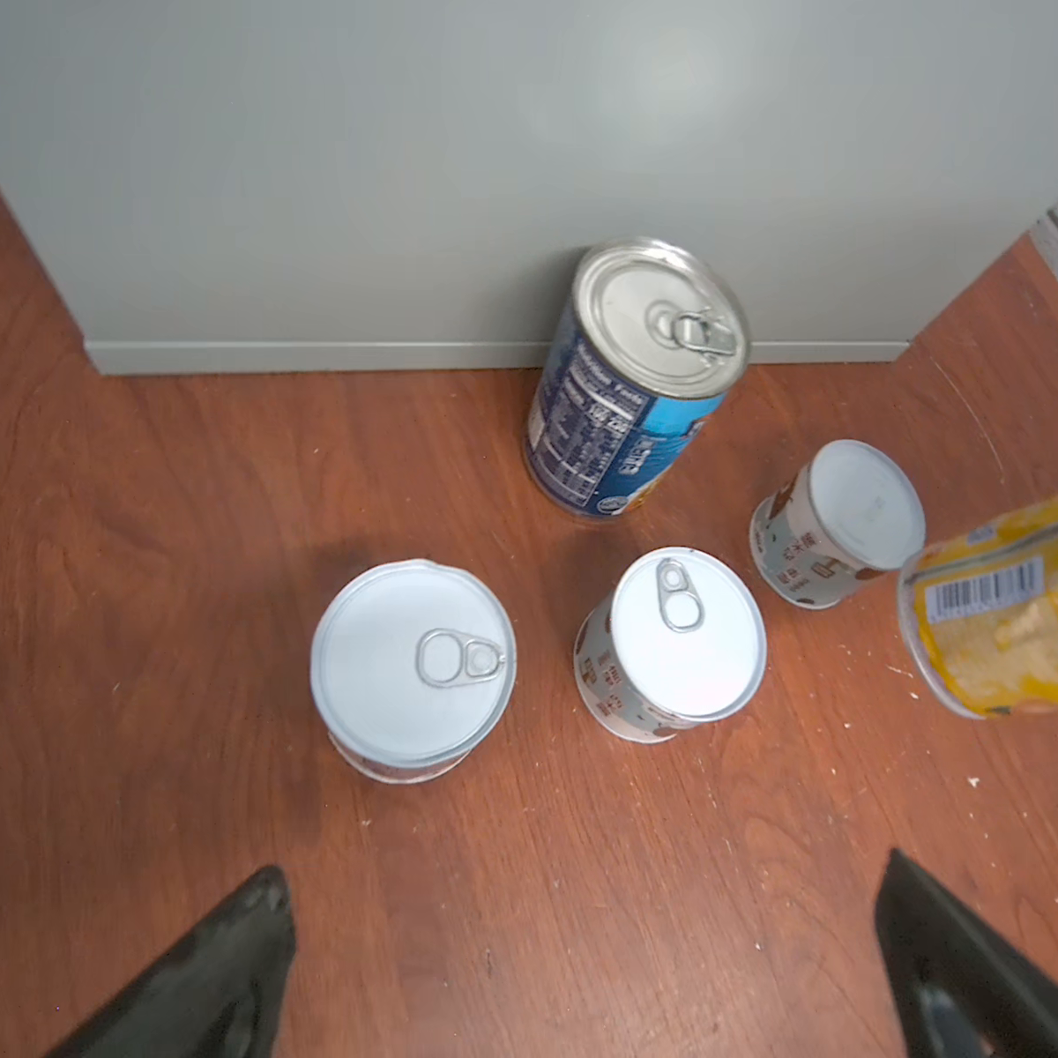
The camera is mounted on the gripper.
<question>What's the physical length of the pink-labelled can at (x=840, y=526)? A rough figure will do. Write numbers in words.</question>
<answer>Ten centimetres.</answer>
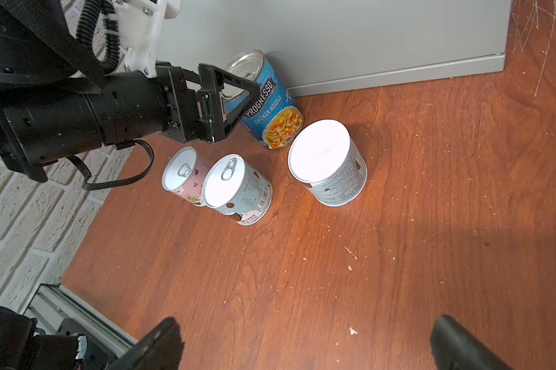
<question>What's the physical length of the white-topped can at (x=326, y=163)? A rough figure will do. Write numbers in words.</question>
<answer>Ten centimetres.</answer>
